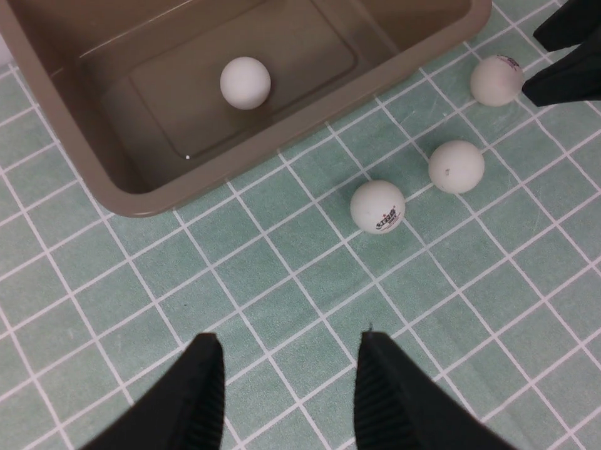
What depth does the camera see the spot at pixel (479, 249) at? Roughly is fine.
Around 44 centimetres.

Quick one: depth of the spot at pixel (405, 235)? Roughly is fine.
It's roughly 44 centimetres from the lens.

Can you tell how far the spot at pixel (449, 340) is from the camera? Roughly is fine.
Approximately 41 centimetres.

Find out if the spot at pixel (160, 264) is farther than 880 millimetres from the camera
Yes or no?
No

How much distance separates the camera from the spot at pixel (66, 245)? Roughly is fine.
It's 42 centimetres away.

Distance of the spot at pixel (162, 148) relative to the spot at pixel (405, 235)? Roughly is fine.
Somewhere around 21 centimetres.

